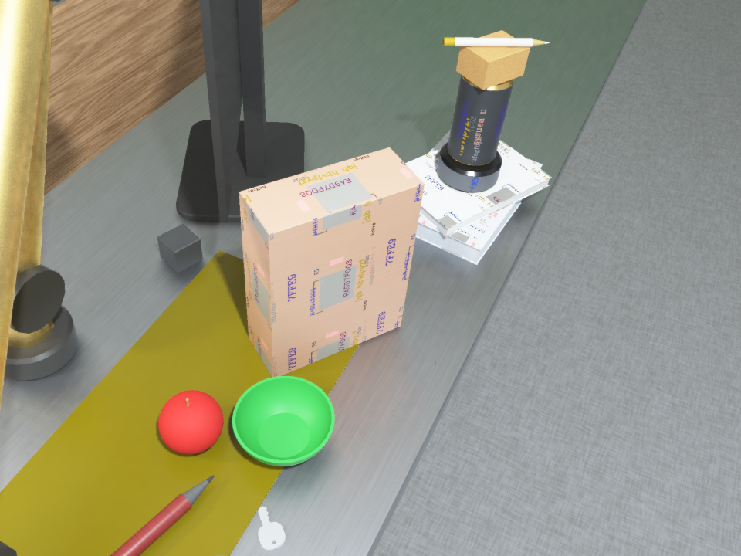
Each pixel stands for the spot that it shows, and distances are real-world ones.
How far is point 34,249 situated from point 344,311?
1.028ft

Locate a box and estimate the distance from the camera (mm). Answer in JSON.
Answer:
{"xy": [492, 62], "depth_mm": 846}

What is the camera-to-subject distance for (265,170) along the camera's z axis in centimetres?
102.2

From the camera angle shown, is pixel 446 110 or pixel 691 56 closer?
pixel 446 110

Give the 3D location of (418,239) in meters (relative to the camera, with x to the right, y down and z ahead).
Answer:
(0.064, -0.051, 0.973)

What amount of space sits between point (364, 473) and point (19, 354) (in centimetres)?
37.7

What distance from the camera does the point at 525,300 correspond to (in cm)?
190.4

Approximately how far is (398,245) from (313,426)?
8.11 inches

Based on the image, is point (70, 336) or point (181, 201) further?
point (181, 201)

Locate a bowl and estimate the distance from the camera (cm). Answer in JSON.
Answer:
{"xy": [283, 420], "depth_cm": 75.8}

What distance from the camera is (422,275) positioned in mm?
927

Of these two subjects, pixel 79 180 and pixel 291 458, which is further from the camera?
pixel 79 180

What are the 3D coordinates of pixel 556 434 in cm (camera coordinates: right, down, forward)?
(41.7, 35.0, 162.8)

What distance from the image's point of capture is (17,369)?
2.476 ft

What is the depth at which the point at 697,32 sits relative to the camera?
3.052m

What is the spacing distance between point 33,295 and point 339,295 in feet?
0.983

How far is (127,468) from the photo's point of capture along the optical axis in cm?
71.1

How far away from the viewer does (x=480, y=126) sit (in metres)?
0.915

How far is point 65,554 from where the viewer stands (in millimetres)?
649
